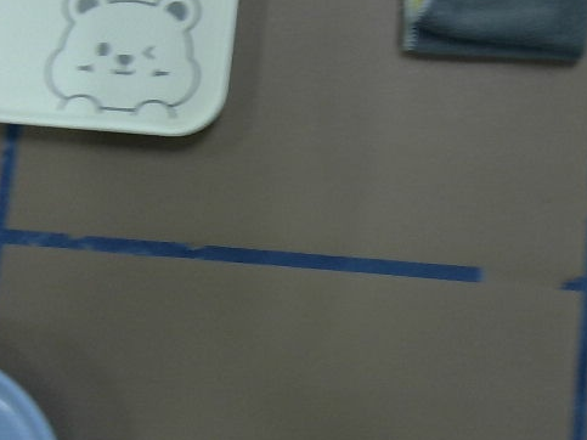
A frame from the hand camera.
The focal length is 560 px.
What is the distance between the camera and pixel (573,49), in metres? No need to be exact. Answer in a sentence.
The distance between the lens and pixel (573,49) is 0.36 m.
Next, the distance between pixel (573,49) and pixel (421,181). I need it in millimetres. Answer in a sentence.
The distance of pixel (573,49) from pixel (421,181) is about 134 mm.
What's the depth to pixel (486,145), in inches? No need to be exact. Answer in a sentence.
From the lens, pixel (486,145) is about 15 in away.
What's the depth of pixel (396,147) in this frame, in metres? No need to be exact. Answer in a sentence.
The camera sees pixel (396,147) at a depth of 0.37 m.
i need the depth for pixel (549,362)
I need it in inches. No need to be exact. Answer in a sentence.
In camera coordinates, pixel (549,362) has a depth of 14 in.
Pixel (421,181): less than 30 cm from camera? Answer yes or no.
no
